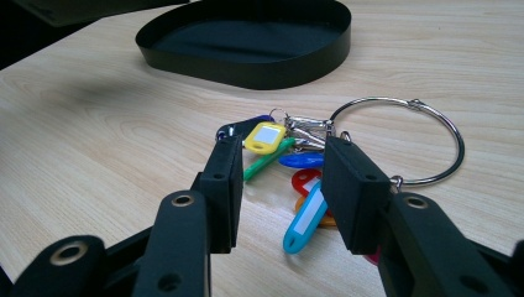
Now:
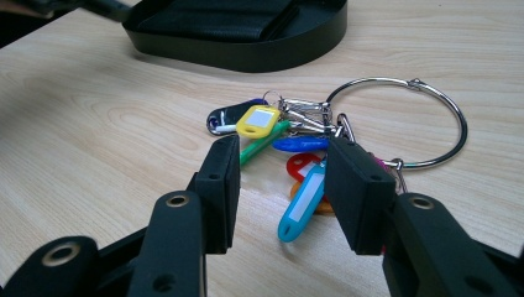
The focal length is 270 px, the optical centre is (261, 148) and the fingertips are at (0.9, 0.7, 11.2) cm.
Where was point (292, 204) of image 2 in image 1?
[297, 218]
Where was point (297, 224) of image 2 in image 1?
[301, 237]
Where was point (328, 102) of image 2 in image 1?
[331, 119]
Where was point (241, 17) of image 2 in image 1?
[251, 38]
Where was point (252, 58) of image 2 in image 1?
[260, 76]
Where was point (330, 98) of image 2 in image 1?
[333, 116]
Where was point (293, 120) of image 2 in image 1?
[298, 137]
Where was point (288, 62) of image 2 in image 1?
[294, 80]
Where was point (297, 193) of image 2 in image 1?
[301, 207]
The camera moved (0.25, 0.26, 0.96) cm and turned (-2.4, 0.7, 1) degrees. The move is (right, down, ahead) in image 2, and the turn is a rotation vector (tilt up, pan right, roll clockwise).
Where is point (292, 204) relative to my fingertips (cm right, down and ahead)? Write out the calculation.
Match in image 1: (297, 218)
Lens distortion: small
With the camera's turn undone = (297, 218) rotated by (2.4, -0.7, -1) degrees = (294, 205)
Disparity in x = 294 - 292 = 2 px, too small to triangulate
Estimated depth ≈ 14.4 cm
Right of the camera = (x - centre x) · depth / focal length = (292 - 261) · 14.4 / 270 = 1.7 cm
Down from the camera = (y - centre y) · depth / focal length = (204 - 148) · 14.4 / 270 = 3.0 cm
From the fingertips = (right, down, depth) - fingertips = (1.7, 3.0, 14.4) - (0.9, 0.7, 11.2) = (0.8, 2.3, 3.2) cm
Between the fingers? no
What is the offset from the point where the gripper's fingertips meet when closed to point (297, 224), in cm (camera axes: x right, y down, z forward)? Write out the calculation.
Match in image 1: (301, 237)
Lens distortion: small
With the camera's turn undone = (301, 237) rotated by (2.4, -0.7, -1) degrees = (299, 224)
Disparity in x = 299 - 297 = 2 px, too small to triangulate
Estimated depth ≈ 13.2 cm
Right of the camera = (x - centre x) · depth / focal length = (297 - 261) · 13.2 / 270 = 1.8 cm
Down from the camera = (y - centre y) · depth / focal length = (224 - 148) · 13.2 / 270 = 3.7 cm
From the fingertips = (right, down, depth) - fingertips = (1.8, 3.7, 13.2) - (0.9, 0.7, 11.2) = (0.9, 3.0, 2.0) cm
Between the fingers? no
